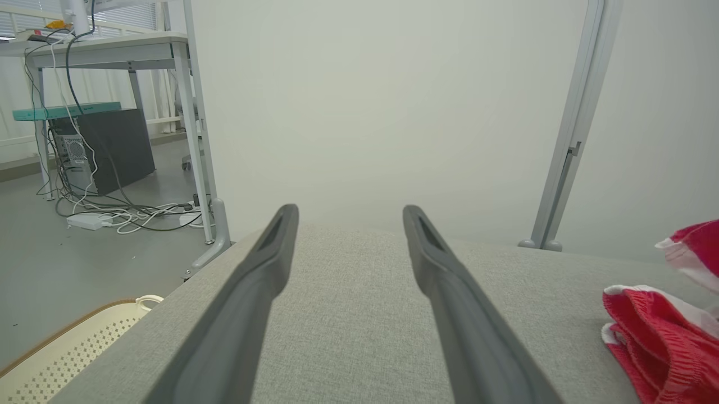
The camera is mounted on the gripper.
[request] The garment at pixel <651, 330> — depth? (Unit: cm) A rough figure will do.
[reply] 21 centimetres
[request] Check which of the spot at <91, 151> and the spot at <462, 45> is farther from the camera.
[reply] The spot at <91, 151>
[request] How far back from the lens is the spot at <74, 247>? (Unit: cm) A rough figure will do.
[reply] 110 centimetres
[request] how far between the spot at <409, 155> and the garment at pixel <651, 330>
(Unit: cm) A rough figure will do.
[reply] 57 centimetres
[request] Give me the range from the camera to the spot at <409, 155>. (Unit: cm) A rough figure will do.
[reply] 73 centimetres
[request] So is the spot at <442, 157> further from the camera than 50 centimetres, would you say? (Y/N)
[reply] Y
